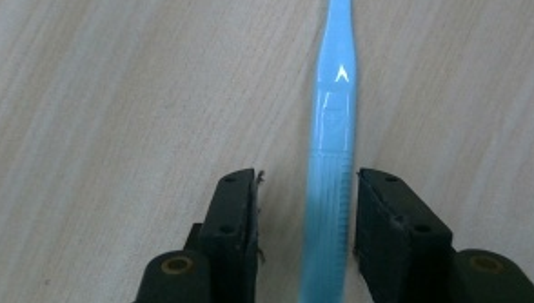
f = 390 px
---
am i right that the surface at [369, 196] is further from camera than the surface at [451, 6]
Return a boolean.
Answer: False
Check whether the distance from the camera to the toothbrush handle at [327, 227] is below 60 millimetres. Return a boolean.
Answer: False
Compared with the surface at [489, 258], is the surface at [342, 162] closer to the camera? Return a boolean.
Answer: False
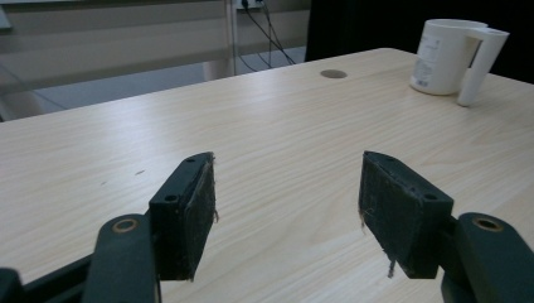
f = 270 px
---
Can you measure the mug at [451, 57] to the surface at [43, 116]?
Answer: Around 551 millimetres, point to point.
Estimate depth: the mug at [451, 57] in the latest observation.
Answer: About 375 millimetres.
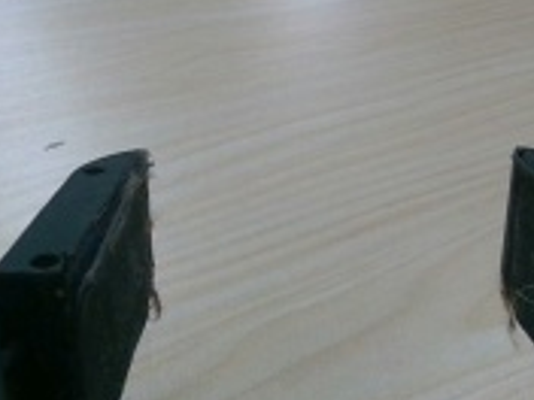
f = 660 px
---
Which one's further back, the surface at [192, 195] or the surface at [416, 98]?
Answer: It's the surface at [416, 98].
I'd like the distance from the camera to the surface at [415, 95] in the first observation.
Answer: It's roughly 113 millimetres from the lens.
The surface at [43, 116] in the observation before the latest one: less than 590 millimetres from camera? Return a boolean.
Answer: True
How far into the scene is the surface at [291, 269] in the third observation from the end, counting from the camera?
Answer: Looks like 110 millimetres.
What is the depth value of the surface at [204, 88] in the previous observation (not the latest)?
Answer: Maybe 428 millimetres.
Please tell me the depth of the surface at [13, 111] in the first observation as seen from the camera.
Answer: 120 millimetres.
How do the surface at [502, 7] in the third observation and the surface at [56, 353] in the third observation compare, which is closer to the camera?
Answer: The surface at [56, 353] in the third observation is nearer the lens.
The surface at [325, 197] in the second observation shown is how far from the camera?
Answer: Roughly 230 millimetres from the viewpoint.
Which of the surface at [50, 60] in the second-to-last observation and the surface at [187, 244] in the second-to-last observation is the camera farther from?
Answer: Farther: the surface at [50, 60] in the second-to-last observation
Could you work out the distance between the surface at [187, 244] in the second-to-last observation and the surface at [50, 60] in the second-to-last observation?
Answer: Approximately 1450 millimetres.
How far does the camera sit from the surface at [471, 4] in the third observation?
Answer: It's 386 millimetres away.
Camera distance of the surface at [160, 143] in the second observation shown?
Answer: The surface at [160, 143] in the second observation shown sits about 295 millimetres away.
